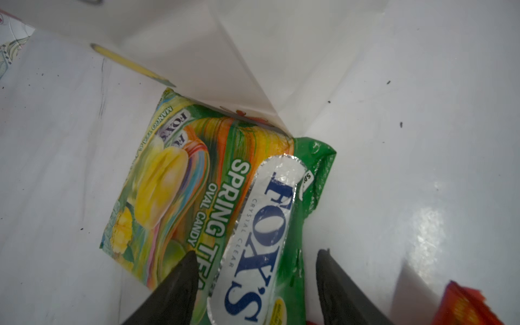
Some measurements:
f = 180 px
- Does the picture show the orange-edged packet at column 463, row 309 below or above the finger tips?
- Below.
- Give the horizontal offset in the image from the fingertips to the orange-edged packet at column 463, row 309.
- Right: 8.4 cm.
